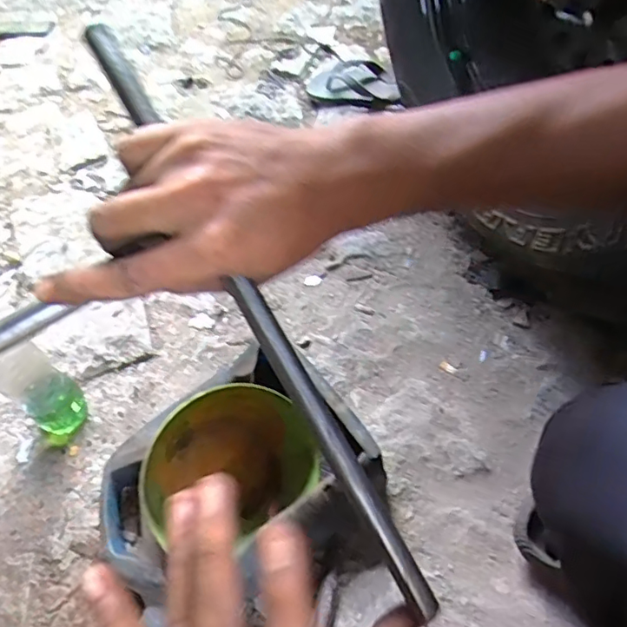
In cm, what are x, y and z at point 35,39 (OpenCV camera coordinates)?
(-65.2, -64.2, 127.1)

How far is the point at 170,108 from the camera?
1.15m

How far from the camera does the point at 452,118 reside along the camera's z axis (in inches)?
10.96

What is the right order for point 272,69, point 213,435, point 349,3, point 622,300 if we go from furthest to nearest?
1. point 349,3
2. point 272,69
3. point 213,435
4. point 622,300

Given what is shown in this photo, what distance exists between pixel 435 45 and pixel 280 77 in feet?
1.61

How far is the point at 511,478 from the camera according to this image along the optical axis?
2.135 ft

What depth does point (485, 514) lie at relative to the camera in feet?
2.07

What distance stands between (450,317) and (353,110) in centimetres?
51.1

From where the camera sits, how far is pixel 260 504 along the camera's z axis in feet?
2.13

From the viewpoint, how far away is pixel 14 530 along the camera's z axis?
67.4 cm

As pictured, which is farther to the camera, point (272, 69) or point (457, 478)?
point (272, 69)

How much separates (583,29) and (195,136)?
591 millimetres

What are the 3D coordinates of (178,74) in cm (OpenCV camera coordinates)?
(-29.5, -52.3, 118.3)

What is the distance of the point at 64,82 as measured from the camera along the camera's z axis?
1166mm

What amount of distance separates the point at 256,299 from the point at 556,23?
603 mm

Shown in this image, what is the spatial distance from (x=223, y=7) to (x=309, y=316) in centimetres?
92.9

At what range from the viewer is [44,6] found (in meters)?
1.34

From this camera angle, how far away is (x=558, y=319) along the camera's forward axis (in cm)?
73.1

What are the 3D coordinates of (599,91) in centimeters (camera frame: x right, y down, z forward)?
(14.9, -11.5, 27.9)

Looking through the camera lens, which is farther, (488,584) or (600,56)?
(600,56)

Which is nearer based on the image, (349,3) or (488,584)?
(488,584)

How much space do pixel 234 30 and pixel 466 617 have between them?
1.26 metres

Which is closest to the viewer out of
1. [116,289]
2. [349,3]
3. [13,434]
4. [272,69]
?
[116,289]
